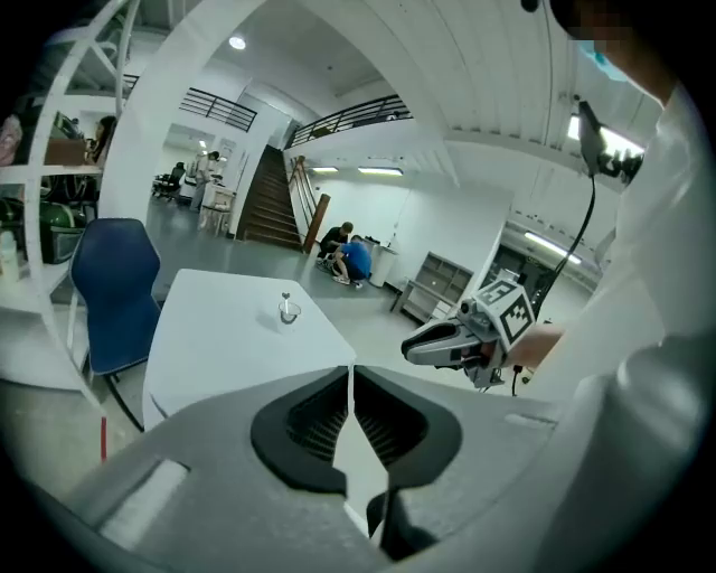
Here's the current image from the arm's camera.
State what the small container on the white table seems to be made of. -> Clear glass or plastic
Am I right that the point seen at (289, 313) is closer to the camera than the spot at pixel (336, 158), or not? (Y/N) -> Y
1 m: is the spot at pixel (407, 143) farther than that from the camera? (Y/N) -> Y
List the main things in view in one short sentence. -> There is a white table with a small clear container, a blue chair, a staircase, shelves, grippers and several people.
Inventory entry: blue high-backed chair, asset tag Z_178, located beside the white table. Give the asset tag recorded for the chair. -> The chair's asset tag is Z_178.
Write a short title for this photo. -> Gripper view of a bright workshop
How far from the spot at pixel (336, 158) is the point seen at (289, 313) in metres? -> Approx. 4.87 m
